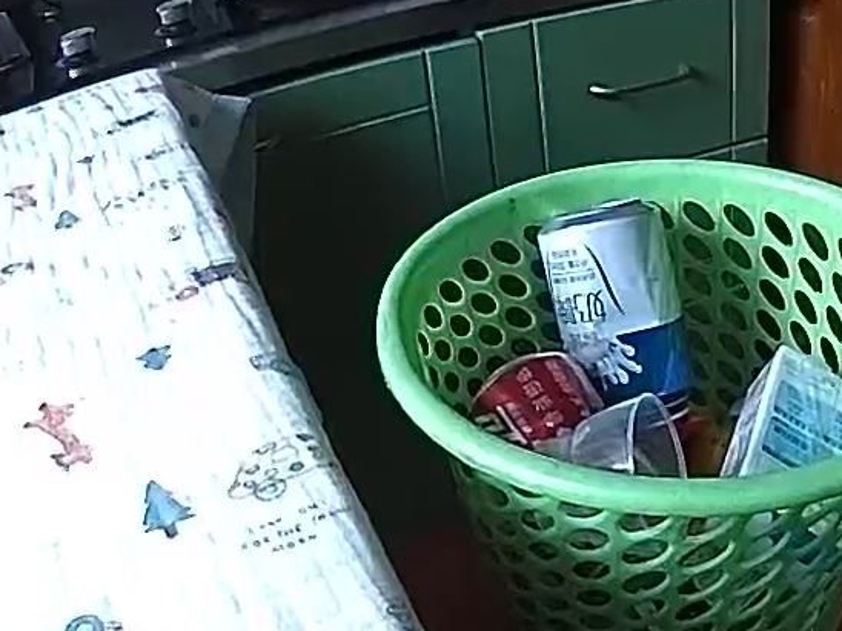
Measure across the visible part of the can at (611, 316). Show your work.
Actual span ≈ 6.5 cm
Endpoints: (559, 329), (681, 299)
Apparent span = sqrt((681 - 559)^2 + (329 - 299)^2) = 126 px
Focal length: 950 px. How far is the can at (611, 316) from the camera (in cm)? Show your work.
Distance = focal length * actual span / apparent span = 950 * 6.5 / 126 = 49.0 cm
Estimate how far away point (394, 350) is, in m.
0.394
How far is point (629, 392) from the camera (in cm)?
47.4
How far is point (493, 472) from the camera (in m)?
0.336
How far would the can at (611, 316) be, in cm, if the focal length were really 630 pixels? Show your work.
Distance = focal length * actual span / apparent span = 630 * 6.5 / 126 = 32.5 cm
